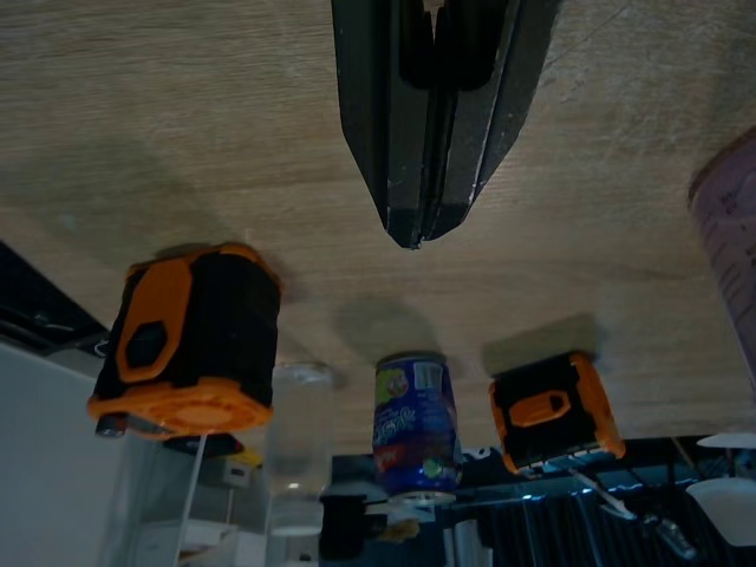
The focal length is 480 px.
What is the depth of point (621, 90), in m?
0.177
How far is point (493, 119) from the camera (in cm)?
7.0
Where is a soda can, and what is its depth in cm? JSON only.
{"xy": [416, 442], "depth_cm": 33.1}
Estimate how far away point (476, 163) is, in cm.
7.6
